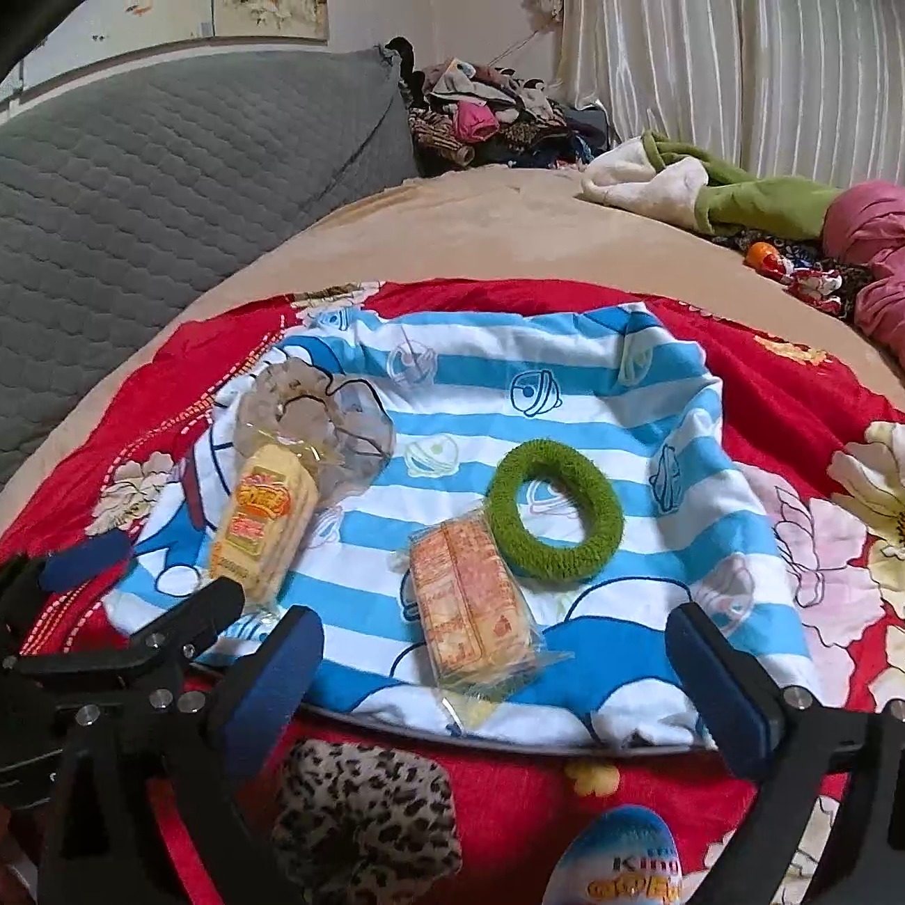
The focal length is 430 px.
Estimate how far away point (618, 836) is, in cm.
10.6
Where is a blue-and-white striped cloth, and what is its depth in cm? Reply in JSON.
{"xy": [557, 349], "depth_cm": 26.7}
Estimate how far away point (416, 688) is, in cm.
14.9
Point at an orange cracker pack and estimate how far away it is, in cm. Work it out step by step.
Position in the image: (470, 606)
Edge pixels: (427, 642), (519, 588)
Size in pixels = √((519 − 427)² + (642 − 588)²) = 107 px
True size ≈ 4.2 cm
Depth = focal length × true size / size in pixels = 430 × 4.2 / 107 = 16.9 cm
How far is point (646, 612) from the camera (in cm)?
19.0
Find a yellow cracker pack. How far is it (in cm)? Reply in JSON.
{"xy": [265, 523], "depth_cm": 18.3}
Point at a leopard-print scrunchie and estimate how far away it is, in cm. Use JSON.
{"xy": [363, 815], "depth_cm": 11.0}
